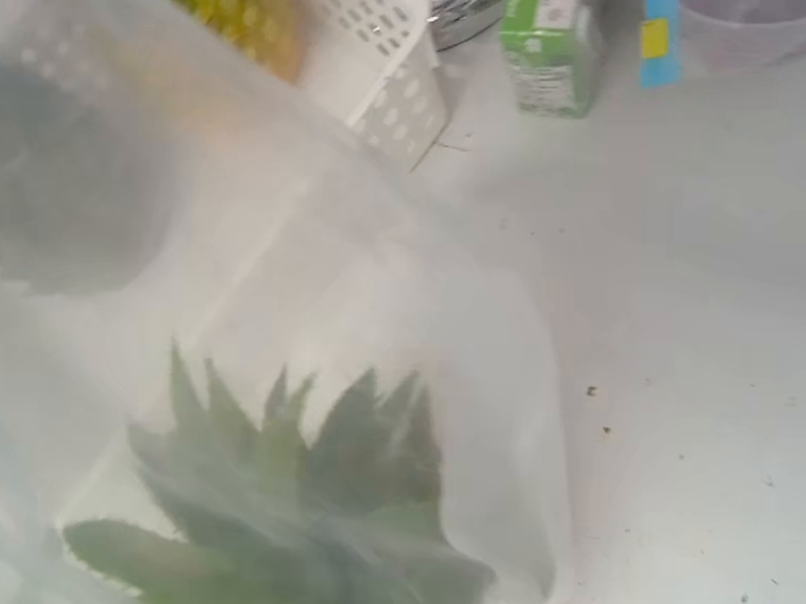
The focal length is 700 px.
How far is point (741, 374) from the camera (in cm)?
27.8
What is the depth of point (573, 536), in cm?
29.3
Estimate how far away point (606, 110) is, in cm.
31.8
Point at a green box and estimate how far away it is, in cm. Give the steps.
Pixel: (548, 16)
Edge pixels: (504, 15), (591, 15)
Size in the image = 591 - 504 = 87 px
Real size ≈ 3.6 cm
Distance = focal length × real size / size in the image = 700 × 3.6 / 87 = 29.0 cm
